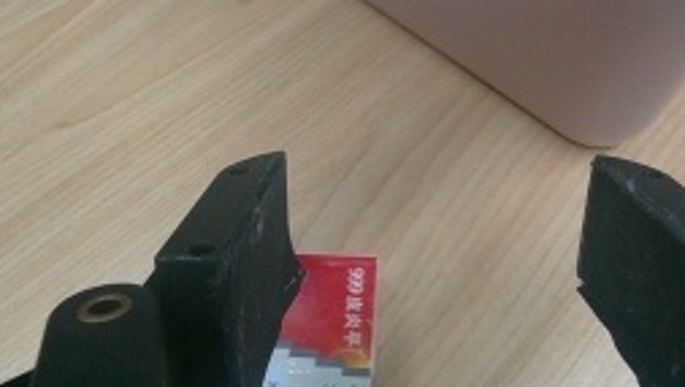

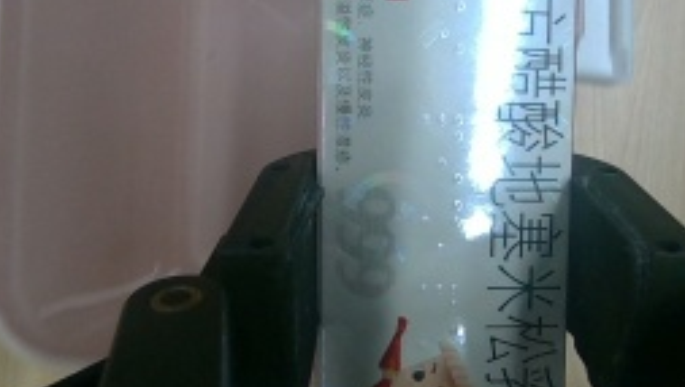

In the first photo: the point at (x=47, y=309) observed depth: 20.7cm
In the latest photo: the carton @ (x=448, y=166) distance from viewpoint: 9.1cm
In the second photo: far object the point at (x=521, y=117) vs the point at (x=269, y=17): The point at (x=269, y=17)
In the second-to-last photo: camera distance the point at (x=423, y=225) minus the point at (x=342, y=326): 3.8cm
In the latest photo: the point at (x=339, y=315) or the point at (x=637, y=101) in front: The point at (x=339, y=315)
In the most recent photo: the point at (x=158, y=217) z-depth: 30.6cm
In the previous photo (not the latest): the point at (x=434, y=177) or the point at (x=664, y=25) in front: The point at (x=664, y=25)
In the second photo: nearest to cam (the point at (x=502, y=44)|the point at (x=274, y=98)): The point at (x=502, y=44)
